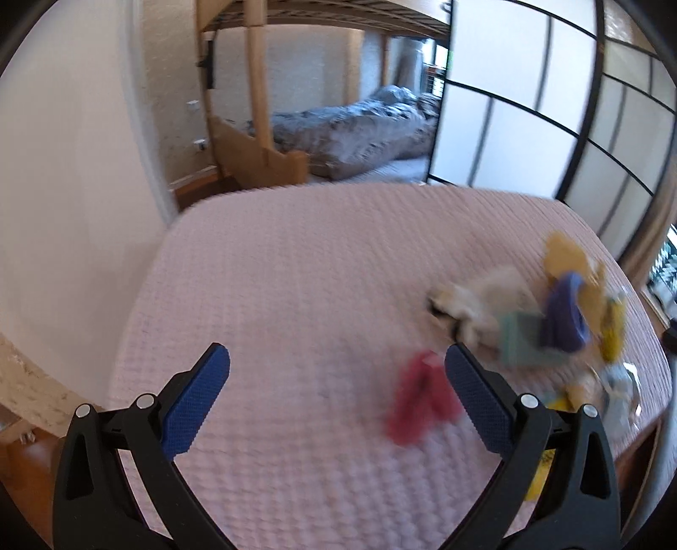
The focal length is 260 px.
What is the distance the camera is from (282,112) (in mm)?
2222

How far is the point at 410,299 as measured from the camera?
0.676ft

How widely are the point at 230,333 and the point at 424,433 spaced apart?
15.4 cm

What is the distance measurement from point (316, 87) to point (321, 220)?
107.47 inches

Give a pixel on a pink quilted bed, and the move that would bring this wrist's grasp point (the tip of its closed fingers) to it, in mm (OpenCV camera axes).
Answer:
(296, 275), offset (-33, -35, 92)

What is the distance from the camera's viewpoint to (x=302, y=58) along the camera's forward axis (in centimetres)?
188.7

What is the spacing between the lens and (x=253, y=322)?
19.0cm

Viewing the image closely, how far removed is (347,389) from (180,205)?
223.6 centimetres

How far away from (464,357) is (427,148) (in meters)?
1.585

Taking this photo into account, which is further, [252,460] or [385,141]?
[385,141]

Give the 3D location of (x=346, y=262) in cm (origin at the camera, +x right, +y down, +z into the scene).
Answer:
(1.0, -1.3, 23.4)

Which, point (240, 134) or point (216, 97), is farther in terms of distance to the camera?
point (216, 97)

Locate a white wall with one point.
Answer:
(64, 191)

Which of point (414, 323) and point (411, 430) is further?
point (414, 323)

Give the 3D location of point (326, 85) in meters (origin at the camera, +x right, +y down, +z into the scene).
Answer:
(-0.102, -2.038, 2.245)

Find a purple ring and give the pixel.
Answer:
(565, 315)

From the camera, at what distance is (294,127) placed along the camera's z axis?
1577mm

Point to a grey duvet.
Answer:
[360,131]

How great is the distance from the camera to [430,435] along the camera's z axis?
0.134 meters

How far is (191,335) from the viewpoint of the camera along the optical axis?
0.588 ft

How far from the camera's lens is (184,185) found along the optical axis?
203.7 centimetres
